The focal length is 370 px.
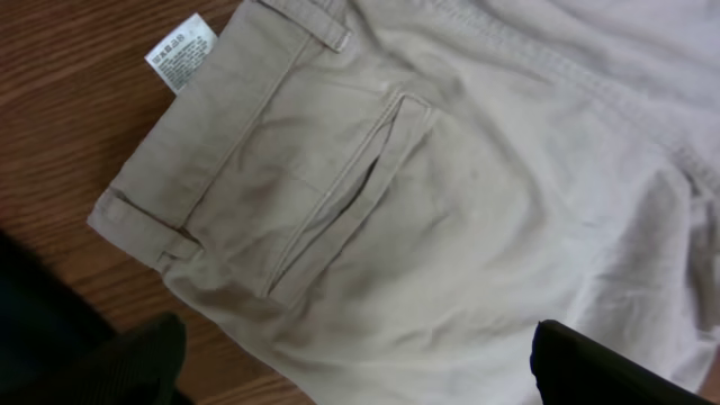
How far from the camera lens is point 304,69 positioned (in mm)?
201

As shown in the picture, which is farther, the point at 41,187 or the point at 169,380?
the point at 41,187

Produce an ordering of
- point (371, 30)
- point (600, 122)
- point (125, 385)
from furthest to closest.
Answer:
1. point (600, 122)
2. point (371, 30)
3. point (125, 385)

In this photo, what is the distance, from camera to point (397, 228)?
0.229m

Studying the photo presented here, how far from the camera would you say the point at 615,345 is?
0.266 meters

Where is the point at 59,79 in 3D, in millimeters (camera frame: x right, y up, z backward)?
(-161, 66, -192)

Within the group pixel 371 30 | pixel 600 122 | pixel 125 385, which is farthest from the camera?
pixel 600 122

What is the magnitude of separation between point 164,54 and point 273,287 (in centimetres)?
14.6

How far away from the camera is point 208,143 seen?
206 mm

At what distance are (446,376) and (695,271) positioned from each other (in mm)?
192

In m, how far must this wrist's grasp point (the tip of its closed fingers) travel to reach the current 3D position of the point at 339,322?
0.153

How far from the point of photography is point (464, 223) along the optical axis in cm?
23.2

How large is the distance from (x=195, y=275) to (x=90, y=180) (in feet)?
0.260

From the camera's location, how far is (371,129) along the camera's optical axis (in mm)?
213

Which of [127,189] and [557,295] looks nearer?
[127,189]

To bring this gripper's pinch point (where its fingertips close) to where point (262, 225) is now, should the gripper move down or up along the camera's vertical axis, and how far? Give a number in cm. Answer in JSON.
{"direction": "up", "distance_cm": 2.1}

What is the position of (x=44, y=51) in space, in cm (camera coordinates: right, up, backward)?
(-16.5, 7.9, -18.8)

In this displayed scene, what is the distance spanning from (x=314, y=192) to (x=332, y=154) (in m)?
0.025

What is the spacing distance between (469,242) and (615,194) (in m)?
0.101

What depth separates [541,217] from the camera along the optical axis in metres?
0.236

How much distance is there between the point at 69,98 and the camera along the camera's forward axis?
19.4 centimetres

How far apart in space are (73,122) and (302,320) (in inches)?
6.84

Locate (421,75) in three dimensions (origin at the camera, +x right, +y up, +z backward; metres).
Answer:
(0.034, 0.073, -0.208)

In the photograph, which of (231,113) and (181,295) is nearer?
(231,113)

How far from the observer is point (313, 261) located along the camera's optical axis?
9.02 inches

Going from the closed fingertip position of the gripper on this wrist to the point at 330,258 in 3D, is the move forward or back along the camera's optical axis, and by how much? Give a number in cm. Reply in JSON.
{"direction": "forward", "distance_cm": 13.4}

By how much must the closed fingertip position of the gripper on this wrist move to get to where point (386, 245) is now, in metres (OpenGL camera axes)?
(0.017, 0.007, -0.136)
